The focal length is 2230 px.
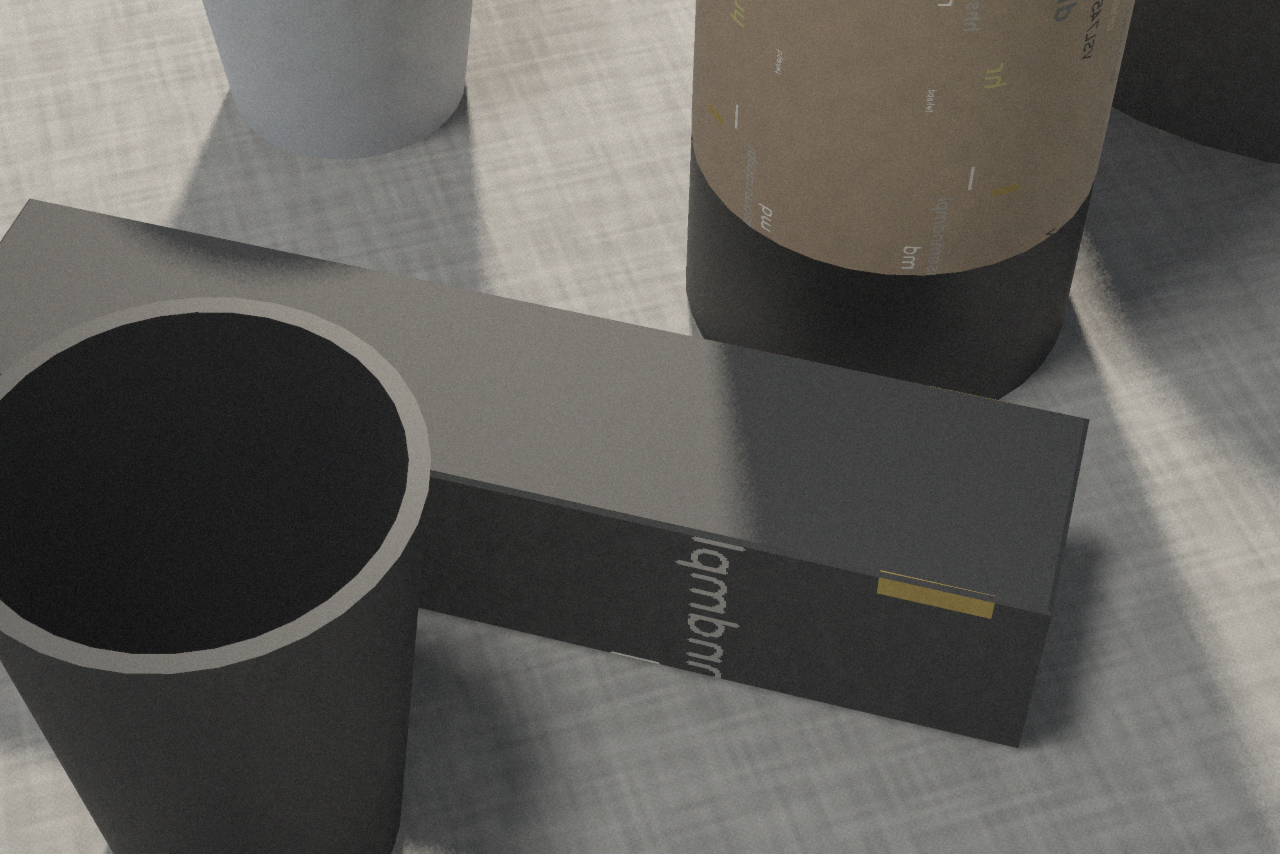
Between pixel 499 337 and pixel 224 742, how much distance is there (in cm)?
10.9

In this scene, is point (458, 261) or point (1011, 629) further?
point (458, 261)

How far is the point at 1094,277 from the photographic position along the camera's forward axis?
45.0cm

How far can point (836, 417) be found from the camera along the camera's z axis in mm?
372

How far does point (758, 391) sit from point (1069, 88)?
0.072m

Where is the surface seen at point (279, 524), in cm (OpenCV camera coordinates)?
(-5.6, 1.5, 34.7)

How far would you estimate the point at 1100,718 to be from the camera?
38.0 centimetres

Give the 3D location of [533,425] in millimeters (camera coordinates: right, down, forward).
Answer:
(-18, 0, 370)

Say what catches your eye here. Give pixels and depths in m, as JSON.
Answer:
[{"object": "box", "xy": [661, 478], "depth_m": 0.363}]

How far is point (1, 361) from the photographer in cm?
37.8

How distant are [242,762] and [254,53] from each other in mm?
193

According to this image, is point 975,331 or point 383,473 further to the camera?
point 975,331

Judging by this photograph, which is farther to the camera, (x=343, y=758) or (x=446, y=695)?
(x=446, y=695)

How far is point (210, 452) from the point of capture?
1.108 ft

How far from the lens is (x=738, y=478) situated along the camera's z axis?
0.363 m

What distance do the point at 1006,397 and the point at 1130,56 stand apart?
9.1cm

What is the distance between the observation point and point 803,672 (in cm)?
37.5

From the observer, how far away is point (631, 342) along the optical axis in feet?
1.256
